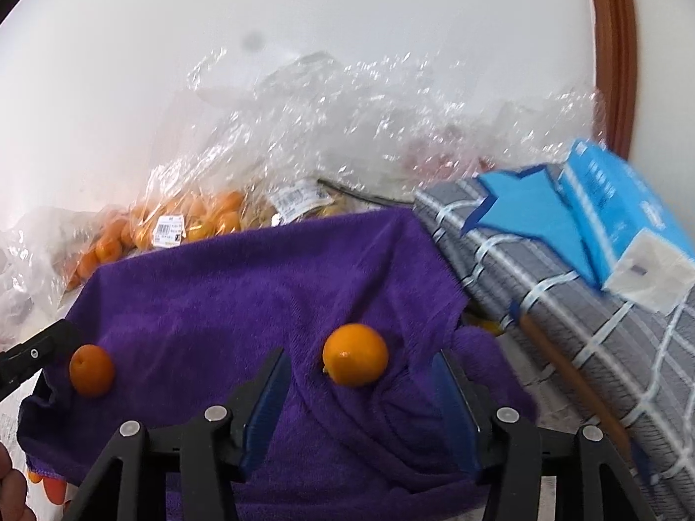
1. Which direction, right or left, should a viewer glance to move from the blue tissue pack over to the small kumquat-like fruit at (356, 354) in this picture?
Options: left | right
left
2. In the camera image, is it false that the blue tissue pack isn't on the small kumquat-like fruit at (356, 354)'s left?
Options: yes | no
no
